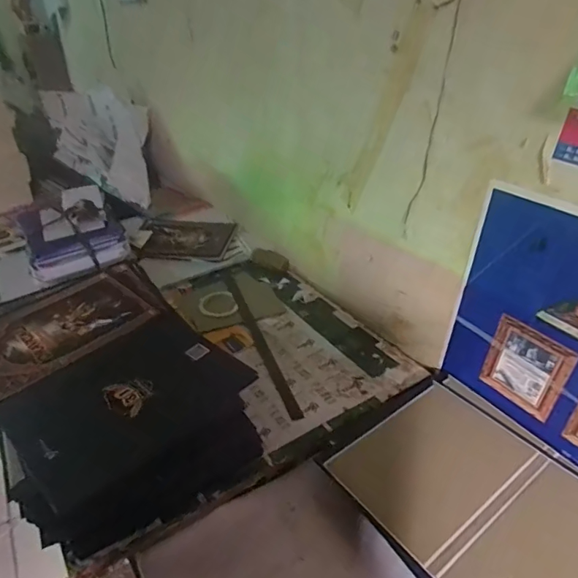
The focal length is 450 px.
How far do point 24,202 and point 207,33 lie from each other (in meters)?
1.00

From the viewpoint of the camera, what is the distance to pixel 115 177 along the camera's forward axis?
5.172 ft

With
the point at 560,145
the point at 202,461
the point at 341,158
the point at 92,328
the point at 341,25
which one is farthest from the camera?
the point at 341,158

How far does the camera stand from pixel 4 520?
1509mm

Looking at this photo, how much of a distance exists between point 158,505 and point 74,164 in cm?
121.5

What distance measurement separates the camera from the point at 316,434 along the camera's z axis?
2.606ft

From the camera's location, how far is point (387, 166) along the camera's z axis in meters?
0.86

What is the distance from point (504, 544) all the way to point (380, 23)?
81.3cm

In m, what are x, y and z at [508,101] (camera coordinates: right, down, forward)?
(0.299, -0.255, 0.650)

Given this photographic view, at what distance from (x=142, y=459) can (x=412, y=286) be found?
0.59 meters

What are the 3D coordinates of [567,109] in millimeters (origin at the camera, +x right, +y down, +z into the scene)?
(345, -222, 595)

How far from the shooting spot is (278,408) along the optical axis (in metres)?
0.84

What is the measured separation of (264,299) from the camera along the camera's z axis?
112.6cm

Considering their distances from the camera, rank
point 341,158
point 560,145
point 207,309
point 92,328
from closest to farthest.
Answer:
point 560,145 < point 92,328 < point 341,158 < point 207,309

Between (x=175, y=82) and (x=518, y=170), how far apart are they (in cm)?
127.2

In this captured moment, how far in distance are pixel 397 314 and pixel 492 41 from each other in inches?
20.05

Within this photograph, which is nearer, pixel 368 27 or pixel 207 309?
pixel 368 27

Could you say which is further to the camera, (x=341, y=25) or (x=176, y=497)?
(x=341, y=25)

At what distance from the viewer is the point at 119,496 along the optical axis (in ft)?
2.03

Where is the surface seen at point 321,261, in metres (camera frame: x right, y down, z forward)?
(0.079, -0.065, 1.130)

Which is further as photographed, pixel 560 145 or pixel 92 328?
pixel 92 328

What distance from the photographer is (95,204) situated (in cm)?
128.0

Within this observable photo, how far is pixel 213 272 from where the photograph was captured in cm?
125.6
